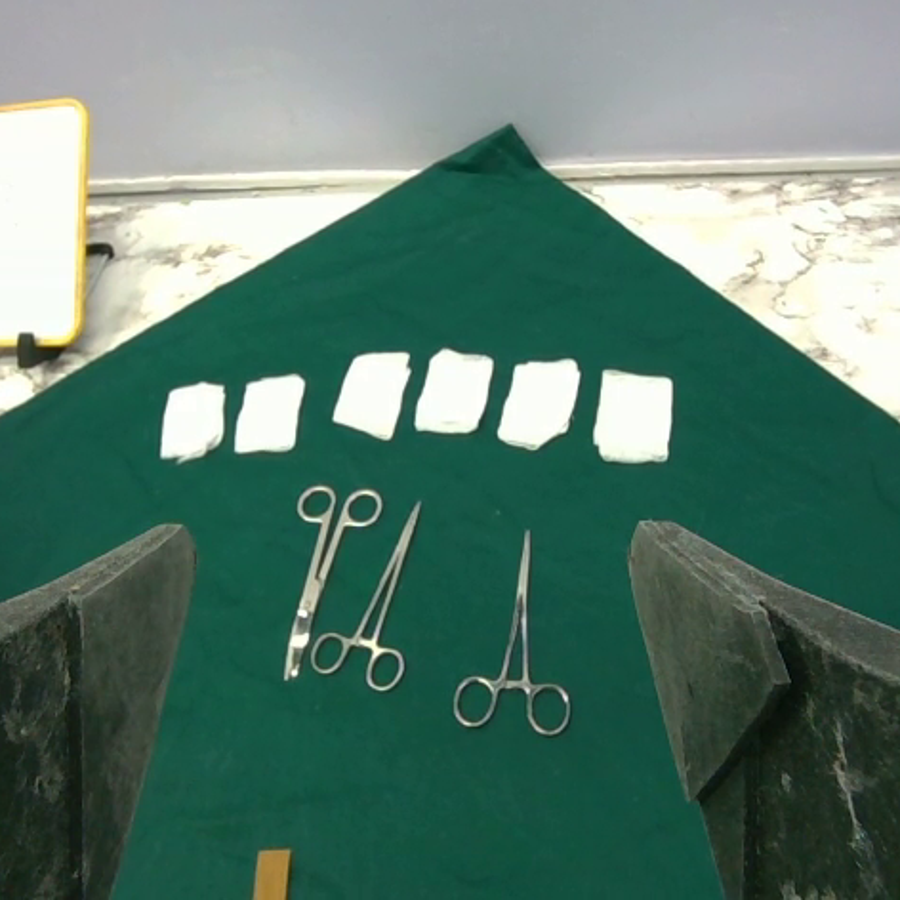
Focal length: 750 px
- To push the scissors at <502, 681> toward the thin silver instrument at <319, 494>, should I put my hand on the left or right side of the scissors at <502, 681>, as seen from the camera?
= right
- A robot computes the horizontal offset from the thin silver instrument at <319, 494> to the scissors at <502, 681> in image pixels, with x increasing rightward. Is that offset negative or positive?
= positive
